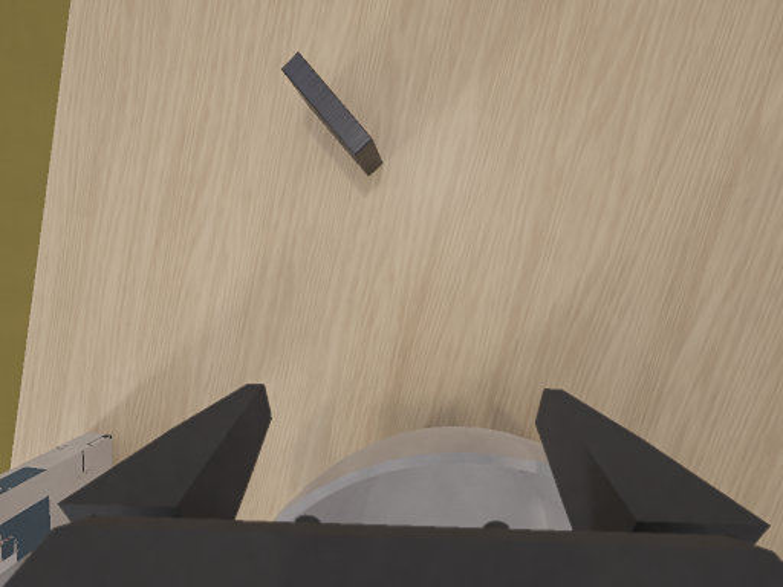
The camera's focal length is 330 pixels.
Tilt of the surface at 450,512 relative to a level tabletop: 0 degrees
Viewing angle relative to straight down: 8 degrees
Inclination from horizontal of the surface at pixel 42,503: 90 degrees
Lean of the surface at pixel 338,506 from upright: 34 degrees
